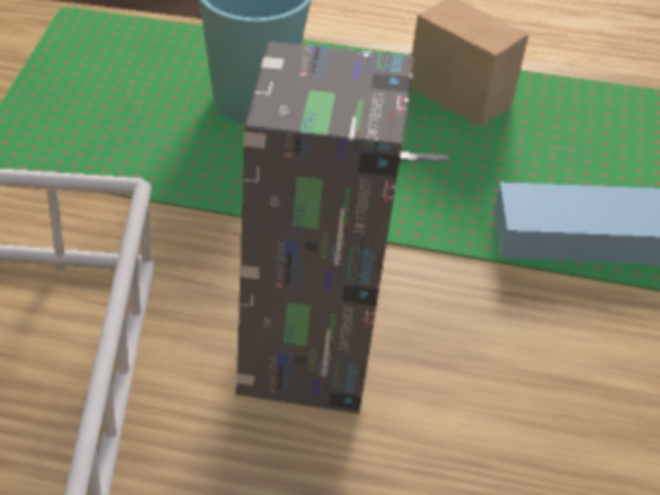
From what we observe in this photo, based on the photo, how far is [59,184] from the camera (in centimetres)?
70.6

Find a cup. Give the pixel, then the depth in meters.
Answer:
[248,38], 0.813 meters

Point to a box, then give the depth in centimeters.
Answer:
(466, 59), 86.7 centimeters

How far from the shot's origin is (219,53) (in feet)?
2.737

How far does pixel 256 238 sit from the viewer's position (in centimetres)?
60.3

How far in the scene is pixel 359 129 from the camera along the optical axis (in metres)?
0.558

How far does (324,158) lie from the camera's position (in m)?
0.563

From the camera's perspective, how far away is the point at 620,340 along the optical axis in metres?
0.750

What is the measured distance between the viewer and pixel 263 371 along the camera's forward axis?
674 millimetres

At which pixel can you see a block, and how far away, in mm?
(588,223), 786 mm

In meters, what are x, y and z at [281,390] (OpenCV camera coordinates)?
(-0.028, 0.083, 0.684)

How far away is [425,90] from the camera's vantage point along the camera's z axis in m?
0.910
